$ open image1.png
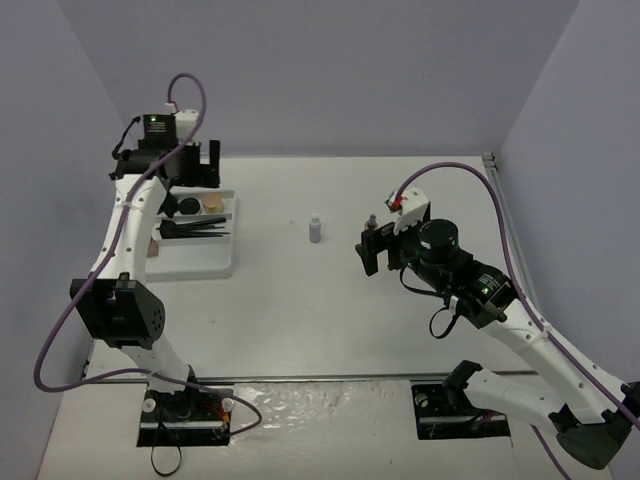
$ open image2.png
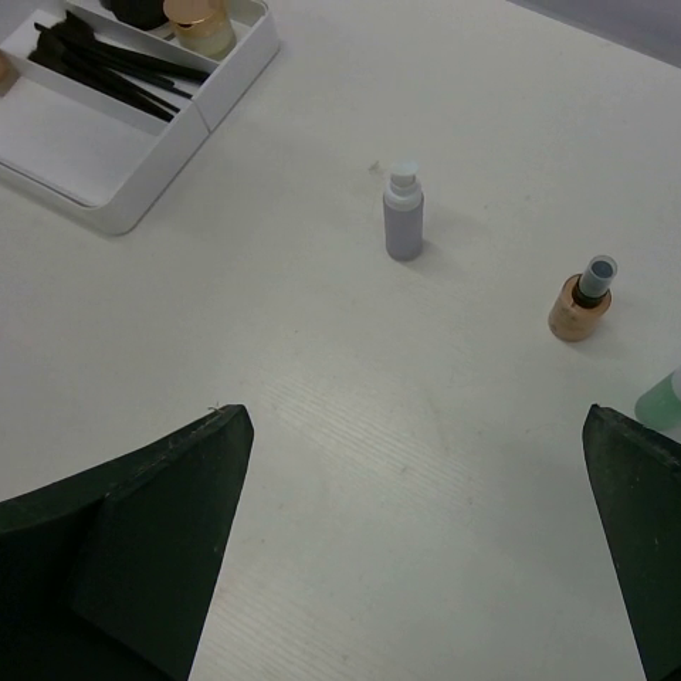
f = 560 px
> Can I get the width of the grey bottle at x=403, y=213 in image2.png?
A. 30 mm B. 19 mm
A. 30 mm
